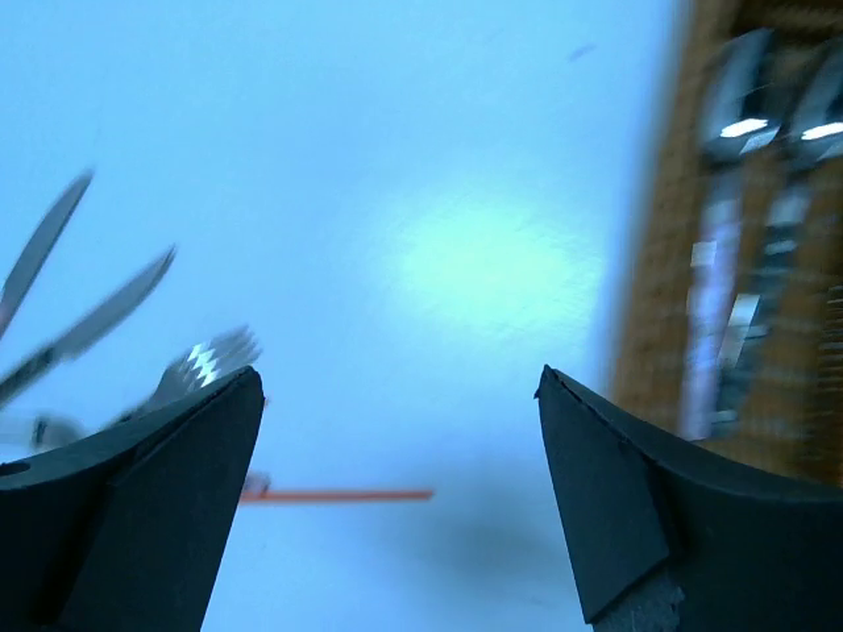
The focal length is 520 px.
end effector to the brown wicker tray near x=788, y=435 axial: 4.2 cm
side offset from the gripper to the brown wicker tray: 19.6 cm to the right
